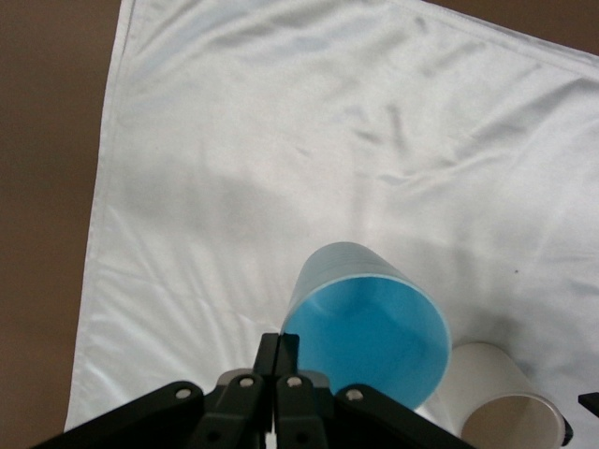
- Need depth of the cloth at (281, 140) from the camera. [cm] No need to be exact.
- ~35 cm
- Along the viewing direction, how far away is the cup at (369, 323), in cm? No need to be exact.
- ~23 cm
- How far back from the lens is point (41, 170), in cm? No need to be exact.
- ~37 cm
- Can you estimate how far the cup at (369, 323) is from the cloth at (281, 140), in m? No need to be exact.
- ~0.20 m
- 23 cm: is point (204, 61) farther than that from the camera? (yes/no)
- yes
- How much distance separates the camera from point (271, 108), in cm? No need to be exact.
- ~34 cm
